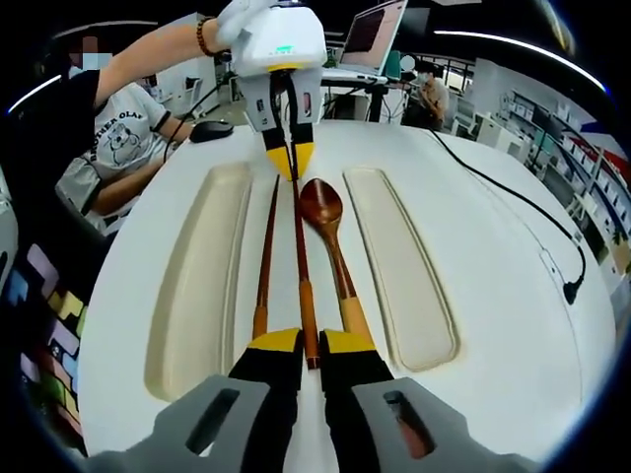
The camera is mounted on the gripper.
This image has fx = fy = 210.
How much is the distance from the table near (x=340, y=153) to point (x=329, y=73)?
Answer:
About 22.6 cm.
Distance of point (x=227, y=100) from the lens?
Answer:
About 331.4 cm.
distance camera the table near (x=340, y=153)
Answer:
About 29.8 cm.
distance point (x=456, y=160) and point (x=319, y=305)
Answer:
About 40.7 cm.
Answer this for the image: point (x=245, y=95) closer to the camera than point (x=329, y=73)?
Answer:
Yes.
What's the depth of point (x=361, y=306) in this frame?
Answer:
About 12.8 cm.
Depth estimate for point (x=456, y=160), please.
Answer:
About 33.2 cm.
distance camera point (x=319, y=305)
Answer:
About 13.4 cm.
